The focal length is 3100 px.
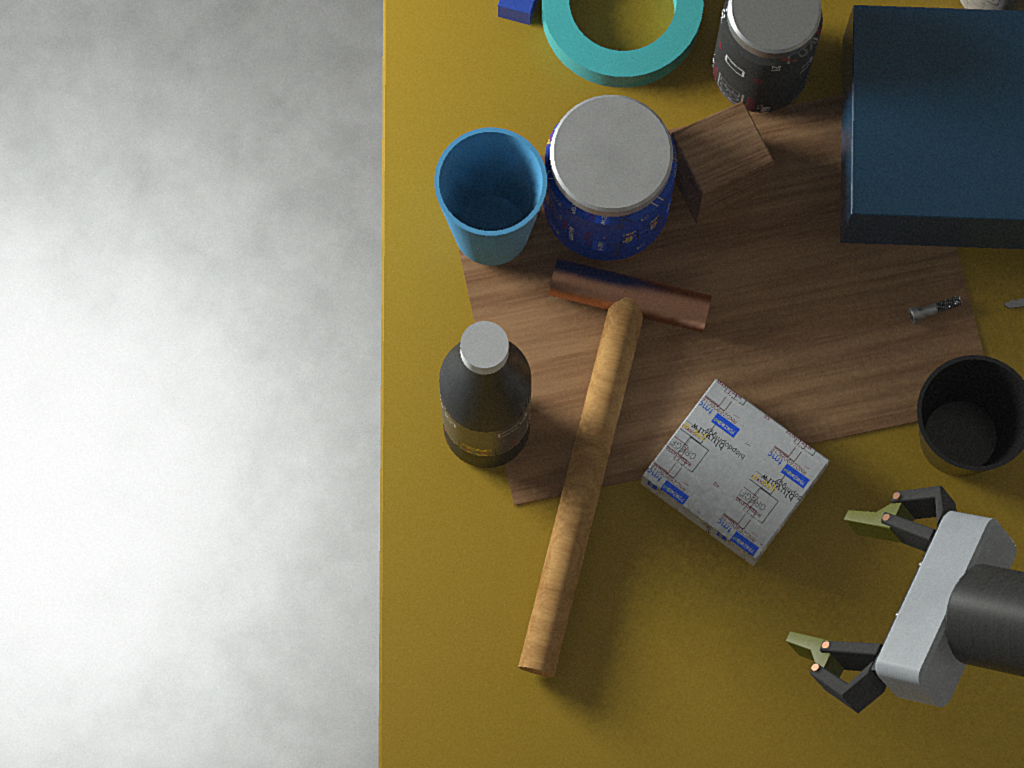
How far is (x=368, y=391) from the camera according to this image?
9.997 feet

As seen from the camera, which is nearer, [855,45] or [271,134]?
[855,45]

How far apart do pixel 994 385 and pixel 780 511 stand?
0.553 ft

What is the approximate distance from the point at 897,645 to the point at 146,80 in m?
1.549

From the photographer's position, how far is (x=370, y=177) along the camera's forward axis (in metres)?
3.098

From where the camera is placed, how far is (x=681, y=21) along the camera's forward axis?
85.99 inches

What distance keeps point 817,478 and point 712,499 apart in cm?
7.6

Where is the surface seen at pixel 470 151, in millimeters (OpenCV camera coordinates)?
(-28, -157, 2092)

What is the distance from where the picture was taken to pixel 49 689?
9.773 ft

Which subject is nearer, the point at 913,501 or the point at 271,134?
the point at 913,501

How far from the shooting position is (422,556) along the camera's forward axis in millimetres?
2120

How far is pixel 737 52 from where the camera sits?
82.36 inches

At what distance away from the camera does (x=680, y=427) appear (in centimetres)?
211.0

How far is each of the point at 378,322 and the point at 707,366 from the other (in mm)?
954

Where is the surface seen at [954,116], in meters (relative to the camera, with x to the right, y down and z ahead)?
(0.303, -0.183, 2.116)

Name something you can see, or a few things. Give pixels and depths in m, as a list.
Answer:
- bottle (485,397): 1.971 m
- cup (971,415): 2.138 m

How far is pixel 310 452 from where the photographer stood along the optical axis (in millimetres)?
3033

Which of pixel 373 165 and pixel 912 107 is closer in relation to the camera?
pixel 912 107
